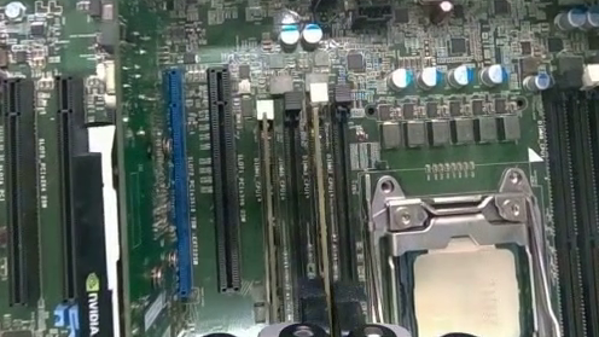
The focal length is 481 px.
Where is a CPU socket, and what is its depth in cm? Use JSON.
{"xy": [463, 285], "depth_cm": 19.4}
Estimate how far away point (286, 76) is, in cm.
20.0
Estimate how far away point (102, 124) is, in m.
0.138
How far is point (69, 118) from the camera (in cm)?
19.1
